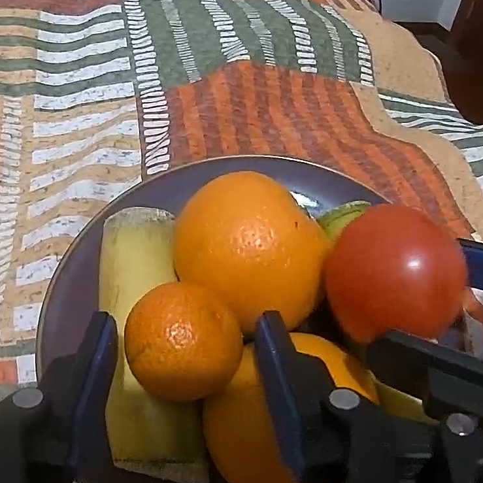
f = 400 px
Input: Is the x-value of the small mandarin at pixel (183, 342) larger than that of the red tomato at pixel (395, 283) in the image?
a: no b: yes
Output: a
Input: To slide the small mandarin at pixel (183, 342) horizontally in the image until it touches the red tomato at pixel (395, 283), which way does the small mandarin at pixel (183, 342) move, right or left?
a: right b: left
Output: a
Input: Sliding the dark purple plate at pixel (82, 270) straight sideways out of the frame, which way is the shorter trip, right or left?
a: left b: right
Output: a
